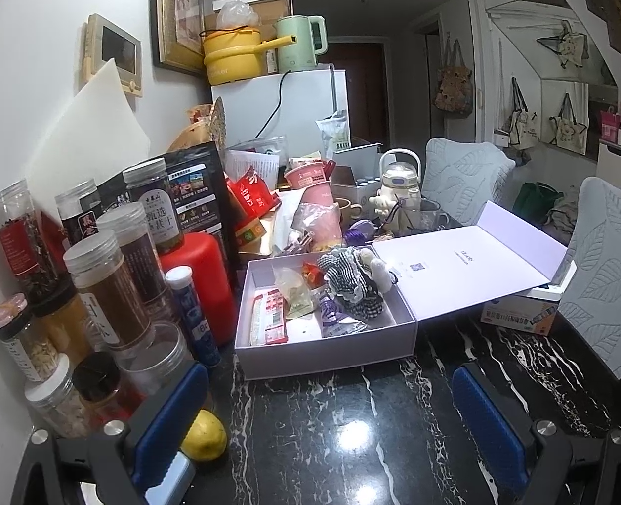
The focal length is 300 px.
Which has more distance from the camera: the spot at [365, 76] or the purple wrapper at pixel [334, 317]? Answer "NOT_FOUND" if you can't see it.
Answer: spot at [365, 76]
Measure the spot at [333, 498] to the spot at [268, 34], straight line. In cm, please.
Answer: 138.1
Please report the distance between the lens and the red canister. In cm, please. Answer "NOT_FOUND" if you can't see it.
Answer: 37.4
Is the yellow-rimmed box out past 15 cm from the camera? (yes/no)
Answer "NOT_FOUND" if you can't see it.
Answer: NOT_FOUND
